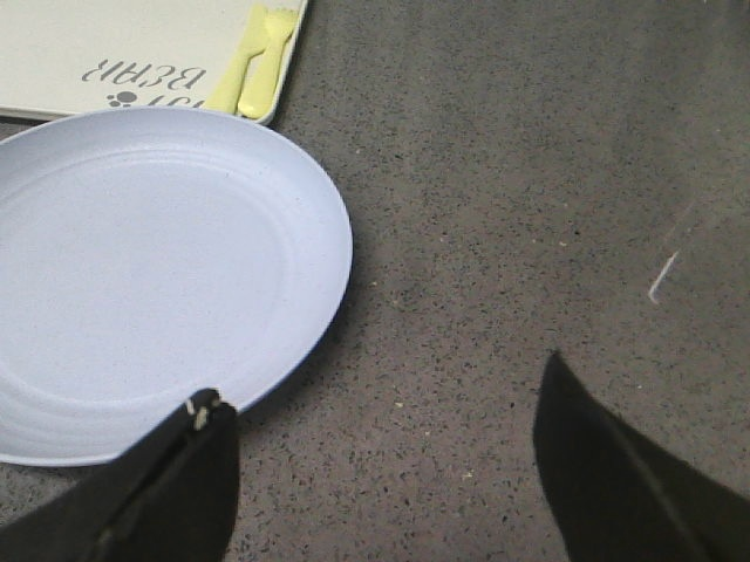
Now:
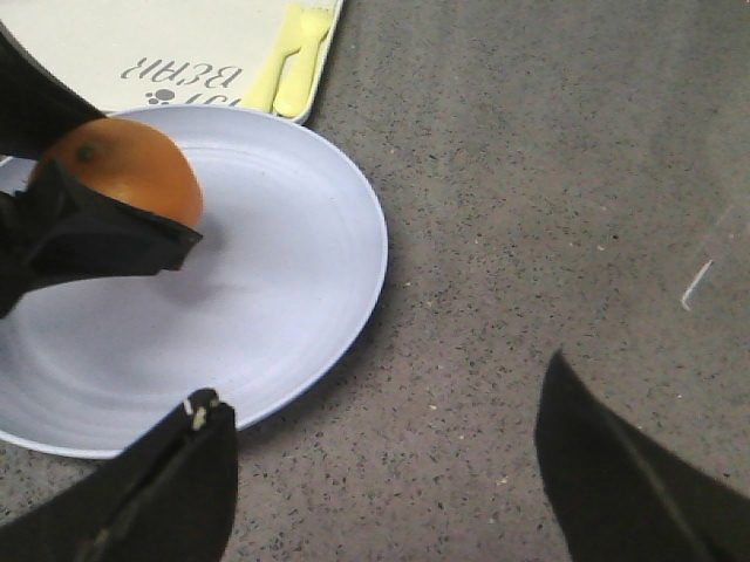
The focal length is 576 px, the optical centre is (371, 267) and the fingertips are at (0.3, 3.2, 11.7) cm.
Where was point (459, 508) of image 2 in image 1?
[426, 503]
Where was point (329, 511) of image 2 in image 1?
[296, 511]
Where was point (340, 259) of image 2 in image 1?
[305, 259]
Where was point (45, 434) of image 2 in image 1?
[3, 444]
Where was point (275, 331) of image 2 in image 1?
[240, 334]
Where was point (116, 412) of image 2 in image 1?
[77, 419]
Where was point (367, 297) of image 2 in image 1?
[332, 297]
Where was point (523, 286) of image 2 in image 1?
[487, 282]
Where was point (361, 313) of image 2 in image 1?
[326, 313]
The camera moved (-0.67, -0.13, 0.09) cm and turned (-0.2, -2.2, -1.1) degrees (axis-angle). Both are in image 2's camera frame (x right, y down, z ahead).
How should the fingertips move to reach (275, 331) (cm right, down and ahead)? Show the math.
In image 1: (240, 334)
Lens distortion: small
Corrected for the turn = (240, 334) rotated by (0.2, 2.2, 1.1) degrees = (262, 329)
Parallax in x = 262 − 275 = -13 px
Pixels from centre = 262 − 371 = -109 px
Depth = (focal length × move right − pixels from centre × move ahead) ÷ parallax = (576 × (-0.67) − (-109) × 0.09) ÷ (-13) = (-385.92 − (-9.81)) ÷ (-13) = -376.11 ÷ (-13) = 28.9 cm
Right of the camera = (x − centre x) × depth ÷ focal length = (275 − 371) × 28.9 ÷ 576 = -4.8 cm
Down from the camera = (y − centre y) × depth ÷ focal length = (331 − 267) × 28.9 ÷ 576 = 3.2 cm
From the fingertips = (right, down, depth) − fingertips = (-4.8, 3.2, 28.9) − (0.3, 3.2, 11.7) = (-5.1, 0.0, 17.2) cm
Would closing now pinch that exact spot? no
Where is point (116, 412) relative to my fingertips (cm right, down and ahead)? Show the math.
In image 1: (77, 419)
Lens distortion: small
Corrected for the turn = (77, 419) rotated by (0.2, 2.2, 1.1) degrees = (102, 409)
Parallax in x = 102 − 116 = -14 px
Pixels from centre = 102 − 371 = -269 px
Depth = (focal length × move right − pixels from centre × move ahead) ÷ parallax = (576 × (-0.67) − (-269) × 0.09) ÷ (-14) = (-385.92 − (-24.21)) ÷ (-14) = -361.71 ÷ (-14) = 25.8 cm
Right of the camera ≈ -11.3 cm
Down from the camera ≈ 6.5 cm
From the fingertips = (right, down, depth) − fingertips = (-11.3, 6.5, 25.8) − (0.3, 3.2, 11.7) = (-11.6, 3.3, 14.1) cm
Would closing now pinch that exact spot? no
